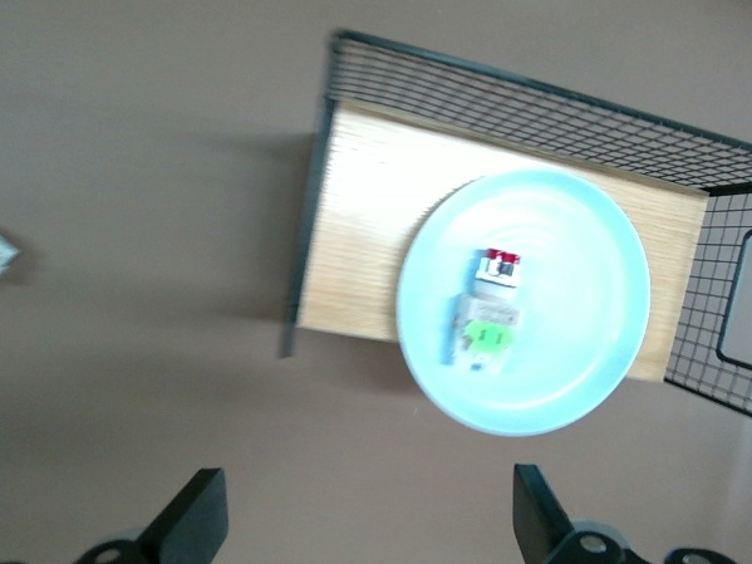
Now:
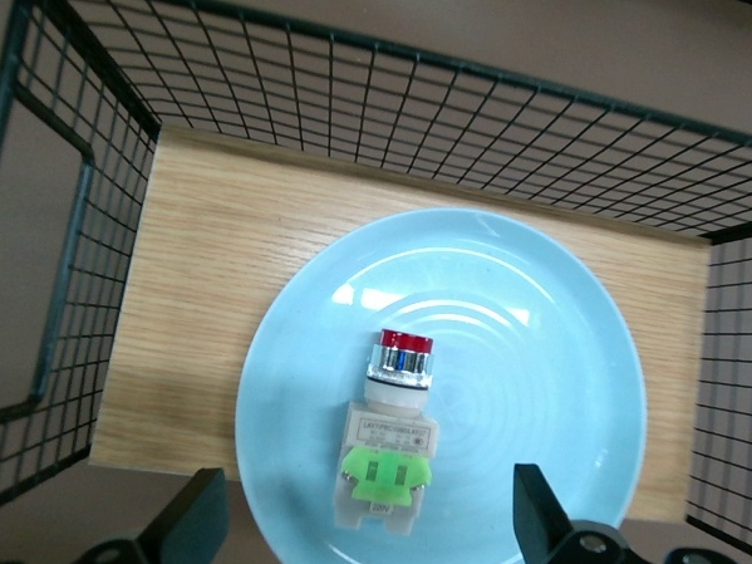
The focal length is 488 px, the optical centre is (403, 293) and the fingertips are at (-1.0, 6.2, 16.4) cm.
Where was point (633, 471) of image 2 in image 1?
[635, 347]
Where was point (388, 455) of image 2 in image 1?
[493, 326]
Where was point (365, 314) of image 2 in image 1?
[475, 236]
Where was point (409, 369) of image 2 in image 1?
[505, 274]
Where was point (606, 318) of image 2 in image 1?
[632, 246]
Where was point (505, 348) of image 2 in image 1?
[564, 263]
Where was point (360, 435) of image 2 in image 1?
[477, 313]
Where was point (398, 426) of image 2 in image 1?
[499, 309]
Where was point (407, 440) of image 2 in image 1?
[504, 318]
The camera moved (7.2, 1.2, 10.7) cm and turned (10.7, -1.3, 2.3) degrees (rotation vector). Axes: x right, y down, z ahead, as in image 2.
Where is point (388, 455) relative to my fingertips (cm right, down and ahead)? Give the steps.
In image 1: (493, 326)
Lens distortion: small
Corrected for the turn = (493, 326) rotated by (-10.7, 1.3, -2.3) degrees = (511, 416)
Parallax in x = 511 − 388 = 123 px
Pixels from centre = 511 − 403 = 108 px
Depth = (focal length × move right − pixels from centre × move ahead) ÷ parallax = (488 × 7.2 − 108 × 10.7) ÷ 123 = (3513.6 − 1155.6) ÷ 123 = 2358 ÷ 123 = 19.2 cm
Right of the camera = (x − centre x) × depth ÷ focal length = (388 − 403) × 19.2 ÷ 488 = -0.6 cm
Down from the camera = (y − centre y) × depth ÷ focal length = (455 − 293) × 19.2 ÷ 488 = 6.4 cm
Offset = (right, down, depth) − fingertips = (-0.6, 6.4, 19.2) − (-1.0, 6.2, 16.4) = (0.4, 0.2, 2.8) cm
Between the fingers? no
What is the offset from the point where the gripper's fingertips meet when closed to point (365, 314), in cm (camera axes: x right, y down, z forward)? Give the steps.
In image 1: (475, 236)
Lens distortion: small
Corrected for the turn = (475, 236) rotated by (-10.7, 1.3, -2.3) degrees = (485, 324)
Parallax in x = 485 − 365 = 120 px
Pixels from centre = 485 − 403 = 82 px
Depth = (focal length × move right − pixels from centre × move ahead) ÷ parallax = (488 × 7.2 − 82 × 10.7) ÷ 120 = (3513.6 − 877.4) ÷ 120 = 2636.2 ÷ 120 = 22.0 cm
Right of the camera = (x − centre x) × depth ÷ focal length = (365 − 403) × 22.0 ÷ 488 = -1.7 cm
Down from the camera = (y − centre y) × depth ÷ focal length = (314 − 293) × 22.0 ÷ 488 = 0.9 cm
Offset = (right, down, depth) − fingertips = (-1.7, 0.9, 22.0) − (-1.0, 6.2, 16.4) = (-0.7, -5.3, 5.6) cm
Between the fingers? no
